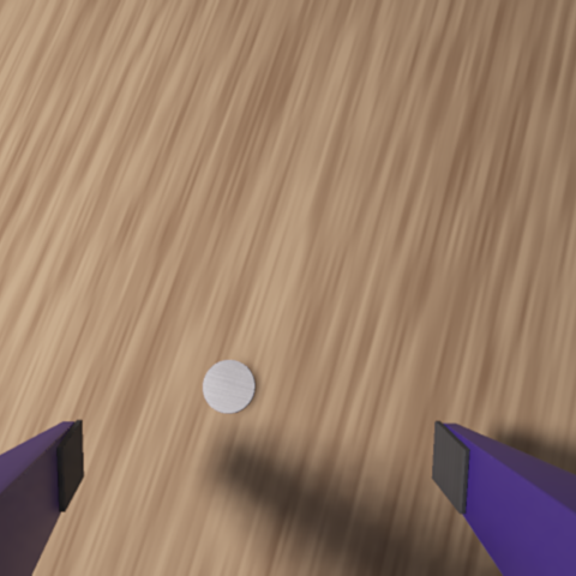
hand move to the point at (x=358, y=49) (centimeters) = right by 4.6, up by 13.7, forward by 8.8
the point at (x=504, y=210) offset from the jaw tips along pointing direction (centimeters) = 4.4
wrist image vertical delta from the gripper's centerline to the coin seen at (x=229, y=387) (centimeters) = up by 0.7
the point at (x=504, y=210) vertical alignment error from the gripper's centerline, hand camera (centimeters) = up by 7.0
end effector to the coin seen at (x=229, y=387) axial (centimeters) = 3.8
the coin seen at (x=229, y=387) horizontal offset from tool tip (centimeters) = left by 0.8
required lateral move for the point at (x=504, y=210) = right
